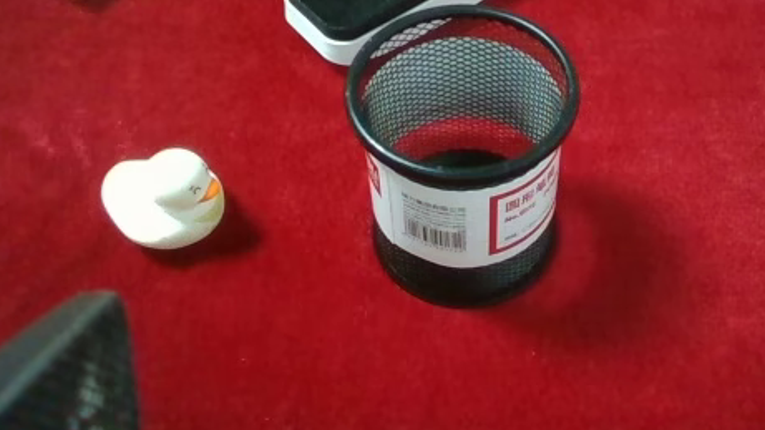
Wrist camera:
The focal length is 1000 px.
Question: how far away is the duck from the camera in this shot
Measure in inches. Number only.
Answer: 16.7

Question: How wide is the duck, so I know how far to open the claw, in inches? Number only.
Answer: 1.9

